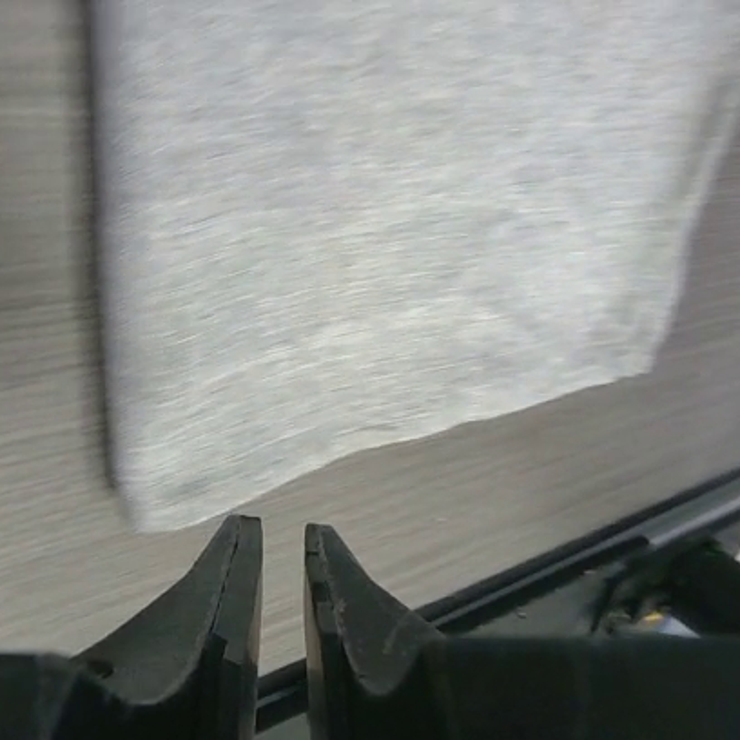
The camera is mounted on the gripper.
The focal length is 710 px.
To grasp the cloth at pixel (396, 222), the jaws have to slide right.
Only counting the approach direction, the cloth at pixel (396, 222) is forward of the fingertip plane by 4.1 in.
